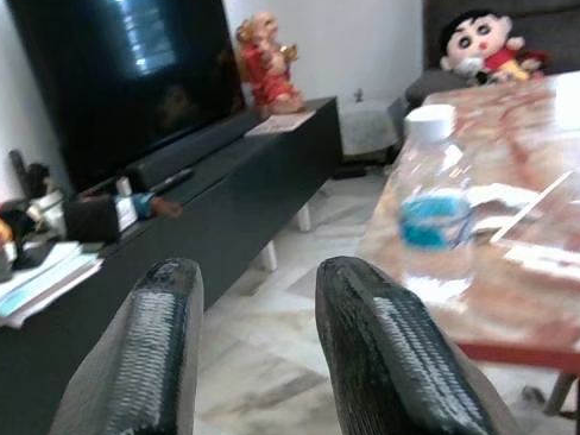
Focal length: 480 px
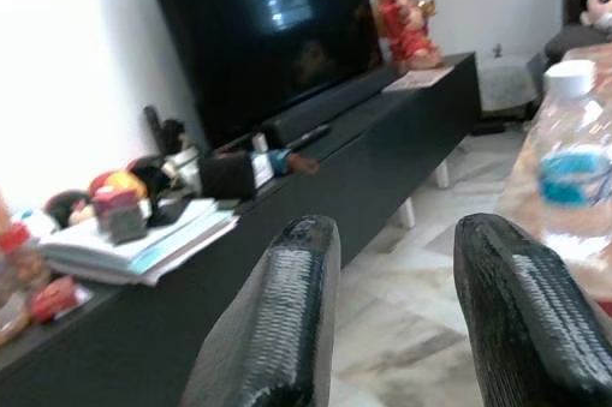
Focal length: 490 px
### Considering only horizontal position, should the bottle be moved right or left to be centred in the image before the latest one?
left

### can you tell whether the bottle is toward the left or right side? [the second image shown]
right

